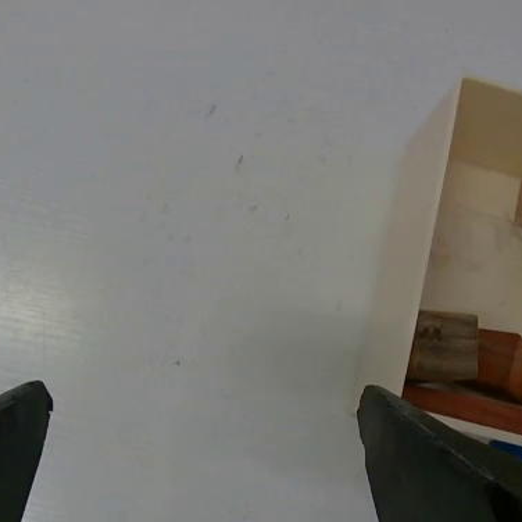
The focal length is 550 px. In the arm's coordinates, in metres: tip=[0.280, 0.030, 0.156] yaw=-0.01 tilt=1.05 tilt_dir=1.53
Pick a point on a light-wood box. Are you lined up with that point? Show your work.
Light-wood box: at (454, 256)
Going straight down, the gripper lands at: (201, 410)
Gap right in the picture ≈ 0.147 m
Gap up in the picture ≈ 0.089 m
Picture right, in the arm's axes = (cos(yaw), sin(yaw)) = (cos(-0.01), sin(-0.01)) = (1.000, -0.010)
Picture up, in the arm's axes = (-sin(yaw), cos(yaw)) = (0.010, 1.000)
Move = gap right × picture right + gap up × picture up = 0.147 × (1.000, -0.010) + 0.089 × (0.010, 1.000) = (0.148, 0.088) m
New position = tip + move = (0.280, 0.030) + (0.148, 0.088) = (0.428, 0.118) m
Length of the move = √(0.148² + 0.088²) = 0.172 m
Lined up (within 0.02 m)? 0.172 ≥ 0.02, so no
